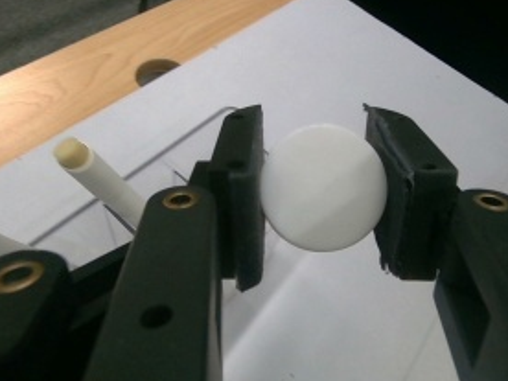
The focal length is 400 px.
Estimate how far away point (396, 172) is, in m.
0.090
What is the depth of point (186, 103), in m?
0.343
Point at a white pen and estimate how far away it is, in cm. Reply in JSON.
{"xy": [80, 161], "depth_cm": 14.8}
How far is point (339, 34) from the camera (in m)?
0.449
